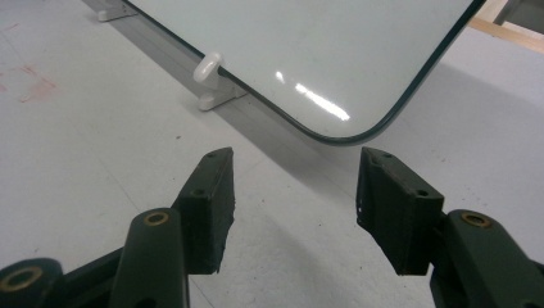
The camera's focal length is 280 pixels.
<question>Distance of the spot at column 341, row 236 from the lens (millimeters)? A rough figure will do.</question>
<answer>146 mm</answer>
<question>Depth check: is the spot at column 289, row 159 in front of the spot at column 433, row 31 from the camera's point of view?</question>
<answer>nope</answer>
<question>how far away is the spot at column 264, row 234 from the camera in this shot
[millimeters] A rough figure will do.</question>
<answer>145 mm</answer>
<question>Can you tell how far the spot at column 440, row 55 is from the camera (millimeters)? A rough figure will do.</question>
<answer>131 mm</answer>
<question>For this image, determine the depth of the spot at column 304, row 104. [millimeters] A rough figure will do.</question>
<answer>155 mm</answer>
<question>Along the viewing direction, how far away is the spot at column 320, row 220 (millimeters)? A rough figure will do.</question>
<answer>152 mm</answer>
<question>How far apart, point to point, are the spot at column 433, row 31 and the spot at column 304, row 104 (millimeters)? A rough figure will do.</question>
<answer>71 mm</answer>
